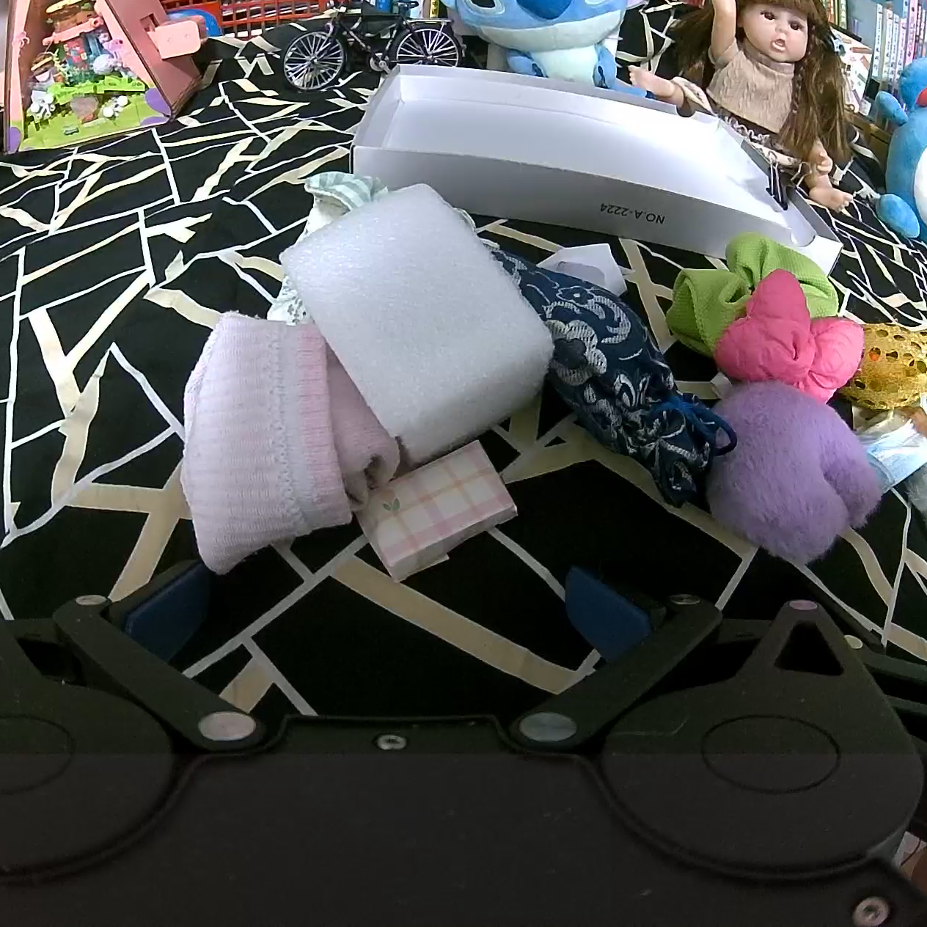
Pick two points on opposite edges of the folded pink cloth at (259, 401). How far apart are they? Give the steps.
Actual size ≈ 6.2 cm
Endpoints: (224, 315), (312, 531)
Apparent size = √((312 - 224)² + (531 - 315)²) = 233 px
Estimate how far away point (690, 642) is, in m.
0.073
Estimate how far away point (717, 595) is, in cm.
14.6
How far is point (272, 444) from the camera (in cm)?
13.2
